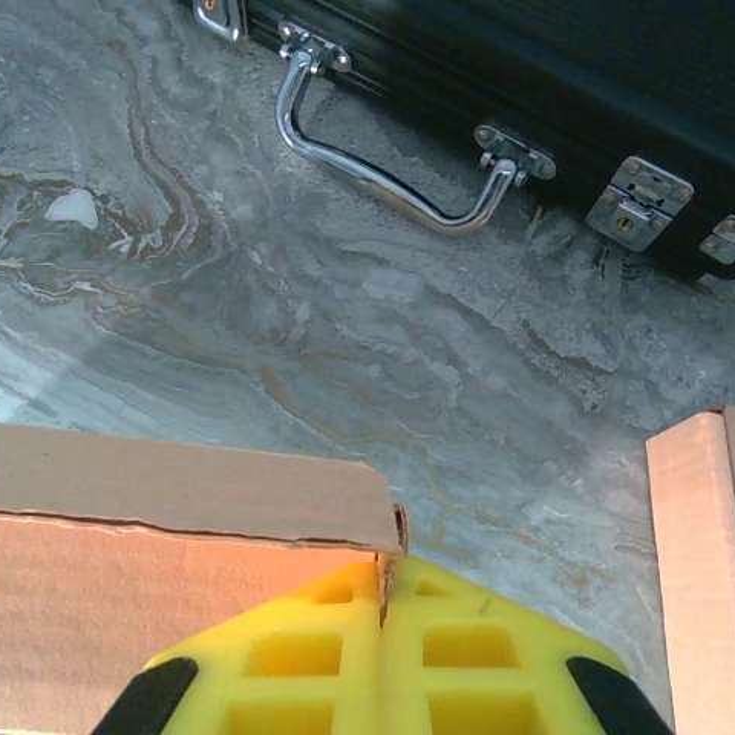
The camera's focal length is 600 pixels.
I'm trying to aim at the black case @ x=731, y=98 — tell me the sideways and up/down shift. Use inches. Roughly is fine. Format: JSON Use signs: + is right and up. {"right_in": 5, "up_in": 3}
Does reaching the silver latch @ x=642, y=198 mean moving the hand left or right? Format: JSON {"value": "right"}
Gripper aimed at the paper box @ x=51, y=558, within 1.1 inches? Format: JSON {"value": false}
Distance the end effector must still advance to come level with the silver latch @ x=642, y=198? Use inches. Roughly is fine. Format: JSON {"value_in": 6}
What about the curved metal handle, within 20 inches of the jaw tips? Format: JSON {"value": true}
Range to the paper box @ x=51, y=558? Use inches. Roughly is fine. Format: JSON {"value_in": 4}
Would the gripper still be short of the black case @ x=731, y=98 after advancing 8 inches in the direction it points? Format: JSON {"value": false}
